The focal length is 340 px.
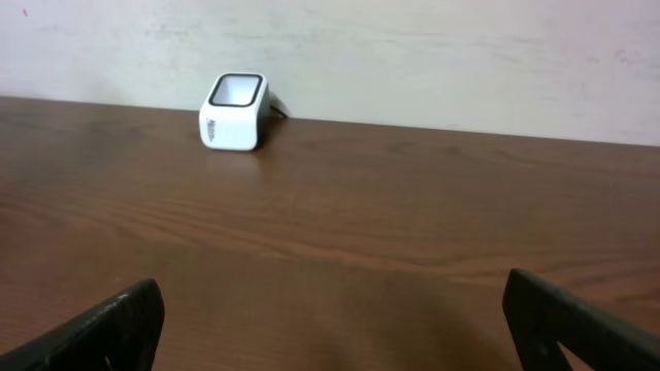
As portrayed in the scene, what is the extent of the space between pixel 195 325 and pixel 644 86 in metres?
0.668

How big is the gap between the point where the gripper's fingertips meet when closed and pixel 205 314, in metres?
0.214

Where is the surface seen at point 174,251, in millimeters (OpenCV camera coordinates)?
(-151, 67, 330)

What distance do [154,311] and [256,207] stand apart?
11.97 inches

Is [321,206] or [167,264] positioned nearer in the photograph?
[167,264]

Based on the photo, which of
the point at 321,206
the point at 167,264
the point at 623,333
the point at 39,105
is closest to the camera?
the point at 623,333

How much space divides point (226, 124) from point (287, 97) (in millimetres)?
154

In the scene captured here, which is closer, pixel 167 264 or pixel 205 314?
pixel 205 314

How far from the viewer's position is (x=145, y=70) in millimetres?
617

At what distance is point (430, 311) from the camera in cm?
27.4

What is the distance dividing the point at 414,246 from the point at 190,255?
22.2cm

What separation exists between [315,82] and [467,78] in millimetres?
247

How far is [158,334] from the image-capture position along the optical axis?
91 mm

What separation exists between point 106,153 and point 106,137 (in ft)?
0.200

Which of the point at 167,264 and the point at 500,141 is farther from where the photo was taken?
the point at 500,141

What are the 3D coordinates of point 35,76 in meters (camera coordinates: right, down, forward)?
(-0.586, -0.216, 0.666)

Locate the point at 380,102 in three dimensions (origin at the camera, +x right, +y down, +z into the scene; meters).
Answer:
(0.091, -0.139, 0.572)

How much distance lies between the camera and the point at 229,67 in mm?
586

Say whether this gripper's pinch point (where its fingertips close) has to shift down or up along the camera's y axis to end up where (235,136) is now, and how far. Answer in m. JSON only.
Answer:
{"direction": "up", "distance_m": 0.105}

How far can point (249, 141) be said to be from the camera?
1.618 ft

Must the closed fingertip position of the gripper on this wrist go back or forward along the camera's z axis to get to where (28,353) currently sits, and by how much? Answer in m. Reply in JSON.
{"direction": "back", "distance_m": 0.037}

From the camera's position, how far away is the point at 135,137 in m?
0.546

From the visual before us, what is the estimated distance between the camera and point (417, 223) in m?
0.369

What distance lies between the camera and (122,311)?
75 mm

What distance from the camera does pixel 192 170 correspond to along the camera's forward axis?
460 mm

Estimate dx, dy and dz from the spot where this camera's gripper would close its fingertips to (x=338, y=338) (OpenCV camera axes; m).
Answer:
(0.009, 0.083, 0.159)

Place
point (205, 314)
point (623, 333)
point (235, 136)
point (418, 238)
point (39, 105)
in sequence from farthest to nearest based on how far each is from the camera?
point (39, 105), point (235, 136), point (418, 238), point (205, 314), point (623, 333)
